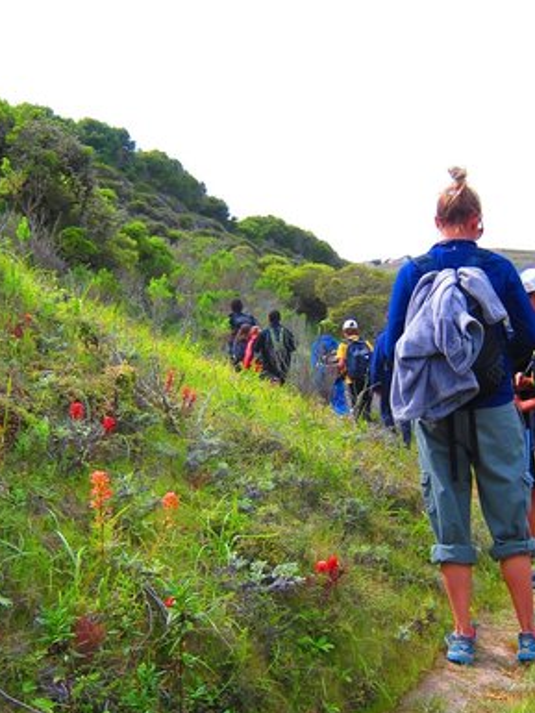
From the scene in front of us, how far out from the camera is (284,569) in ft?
9.46

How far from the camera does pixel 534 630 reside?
342 centimetres

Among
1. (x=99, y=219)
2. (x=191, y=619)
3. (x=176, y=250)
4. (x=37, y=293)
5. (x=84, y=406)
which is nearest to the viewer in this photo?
(x=191, y=619)

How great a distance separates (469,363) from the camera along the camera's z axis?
10.3 ft

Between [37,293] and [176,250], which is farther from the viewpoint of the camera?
[176,250]

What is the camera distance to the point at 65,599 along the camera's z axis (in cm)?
244

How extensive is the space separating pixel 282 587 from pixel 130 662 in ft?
2.47

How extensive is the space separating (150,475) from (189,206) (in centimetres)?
3730

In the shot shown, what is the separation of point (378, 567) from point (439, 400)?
3.89 feet

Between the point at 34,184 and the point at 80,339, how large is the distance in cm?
661

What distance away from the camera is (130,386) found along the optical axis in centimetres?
435

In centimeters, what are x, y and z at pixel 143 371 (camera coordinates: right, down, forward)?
(-72, 9, 474)

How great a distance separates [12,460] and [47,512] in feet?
1.42

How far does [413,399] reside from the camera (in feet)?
10.8

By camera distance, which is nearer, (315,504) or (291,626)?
(291,626)

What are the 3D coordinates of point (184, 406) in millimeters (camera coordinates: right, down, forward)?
(-466, 283, 4543)

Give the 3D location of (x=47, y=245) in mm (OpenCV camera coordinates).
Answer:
(-2003, -1006, 7500)

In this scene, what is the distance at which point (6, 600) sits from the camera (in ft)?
7.50

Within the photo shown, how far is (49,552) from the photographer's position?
2.70m

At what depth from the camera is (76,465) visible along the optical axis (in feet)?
11.4

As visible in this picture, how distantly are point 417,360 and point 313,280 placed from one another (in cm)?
2516

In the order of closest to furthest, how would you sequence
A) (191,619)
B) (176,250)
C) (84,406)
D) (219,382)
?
(191,619), (84,406), (219,382), (176,250)
